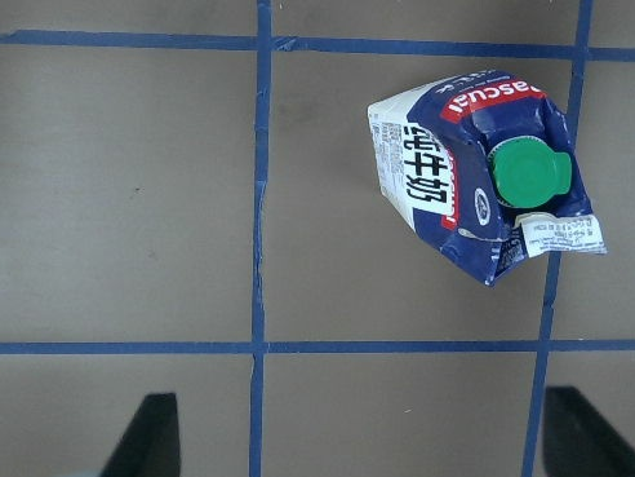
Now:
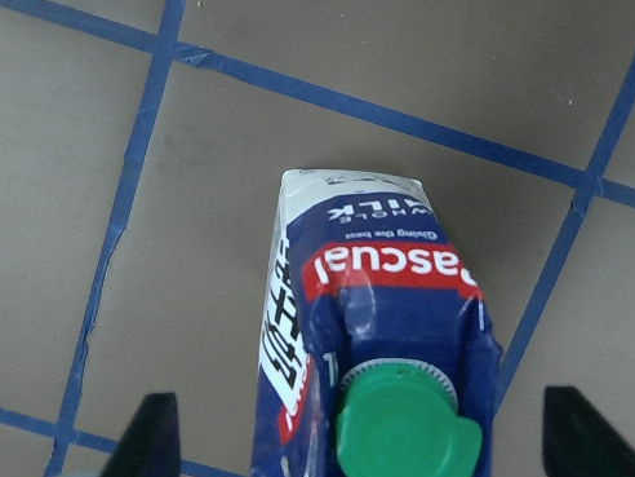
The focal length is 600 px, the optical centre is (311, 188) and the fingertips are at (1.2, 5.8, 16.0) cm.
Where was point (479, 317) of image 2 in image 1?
[548, 105]
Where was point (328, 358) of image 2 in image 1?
[479, 143]
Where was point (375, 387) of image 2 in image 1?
[508, 151]
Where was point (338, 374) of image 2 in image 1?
[485, 153]
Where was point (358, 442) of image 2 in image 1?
[508, 181]
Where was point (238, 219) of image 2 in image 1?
[343, 151]
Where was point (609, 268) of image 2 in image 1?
[611, 108]
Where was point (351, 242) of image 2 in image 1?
[465, 92]
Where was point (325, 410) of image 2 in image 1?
[487, 167]
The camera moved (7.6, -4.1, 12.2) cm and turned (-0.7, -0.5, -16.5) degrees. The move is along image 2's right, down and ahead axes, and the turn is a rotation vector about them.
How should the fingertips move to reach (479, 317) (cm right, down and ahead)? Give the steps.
Same point in image 1: (548, 105)
Lens distortion: small
With the camera's turn undone = (548, 105) rotated by (0.7, 0.5, 16.5) degrees = (569, 169)
Parallax in y = 169 - 317 = -148 px
Pixels from centre = 169 - 188 = -19 px
Depth = (focal length * move down - pixels from centre * move ahead) / parallax = (600 * (-4.1) - (-19) * 12.2) / (-148) = (-2460 - (-231.8)) / (-148) = -2228.2 / (-148) = 15.1 cm
Right of the camera = (x - centre x) * depth / focal length = (479 - 311) * 15.1 / 600 = 4.2 cm
Down from the camera = (y - centre y) * depth / focal length = (317 - 188) * 15.1 / 600 = 3.2 cm
From the fingertips = (right, down, depth) - fingertips = (4.2, 3.2, 15.1) - (1.2, 5.8, 16.0) = (3.0, -2.6, -0.9) cm
Between the fingers? no
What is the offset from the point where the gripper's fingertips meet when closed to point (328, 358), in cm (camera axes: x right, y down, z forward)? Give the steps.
Same point in image 1: (479, 143)
Lens distortion: small
With the camera's turn undone = (479, 143) rotated by (0.7, 0.5, 16.5) degrees = (492, 186)
Parallax in y = 186 - 358 = -172 px
Pixels from centre = 186 - 188 = -2 px
Depth = (focal length * move down - pixels from centre * move ahead) / parallax = (600 * (-4.1) - (-2) * 12.2) / (-172) = (-2460 - (-24.4)) / (-172) = -2435.6 / (-172) = 14.2 cm
Right of the camera = (x - centre x) * depth / focal length = (328 - 311) * 14.2 / 600 = 0.4 cm
Down from the camera = (y - centre y) * depth / focal length = (358 - 188) * 14.2 / 600 = 4.0 cm
From the fingertips = (right, down, depth) - fingertips = (0.4, 4.0, 14.2) - (1.2, 5.8, 16.0) = (-0.8, -1.8, -1.8) cm
Between the fingers? no
